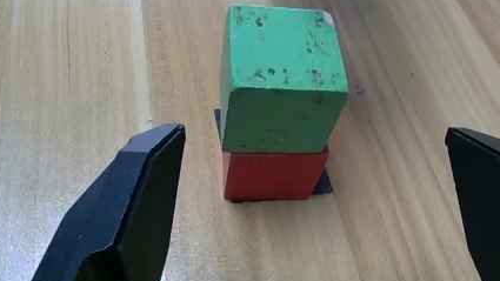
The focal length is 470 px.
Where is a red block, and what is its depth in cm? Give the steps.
Position in the image: (273, 174)
Endpoints: (224, 178), (322, 173)
Apparent span = sqrt((322 - 224)^2 + (178 - 173)^2) = 98 px
True span: about 4.1 cm
Distance = focal length * true span / apparent span = 470 * 4.1 / 98 = 19.7 cm
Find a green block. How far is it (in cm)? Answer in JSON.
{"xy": [280, 78], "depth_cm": 15.3}
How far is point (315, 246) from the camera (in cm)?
20.6
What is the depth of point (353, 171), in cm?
23.4
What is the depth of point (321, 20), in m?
0.17
